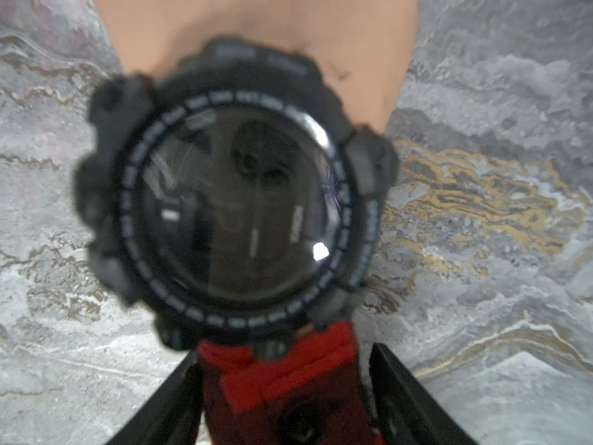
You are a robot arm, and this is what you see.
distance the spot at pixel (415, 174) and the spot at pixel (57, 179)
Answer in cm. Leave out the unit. 17.6
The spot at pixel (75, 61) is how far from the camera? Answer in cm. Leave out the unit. 11.3
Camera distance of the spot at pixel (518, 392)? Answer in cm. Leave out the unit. 12.0
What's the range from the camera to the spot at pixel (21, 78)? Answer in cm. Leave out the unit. 11.8
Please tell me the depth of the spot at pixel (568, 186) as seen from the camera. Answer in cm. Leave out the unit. 10.0
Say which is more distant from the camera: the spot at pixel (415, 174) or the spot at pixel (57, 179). spot at pixel (57, 179)
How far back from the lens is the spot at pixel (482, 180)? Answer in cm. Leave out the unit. 10.3
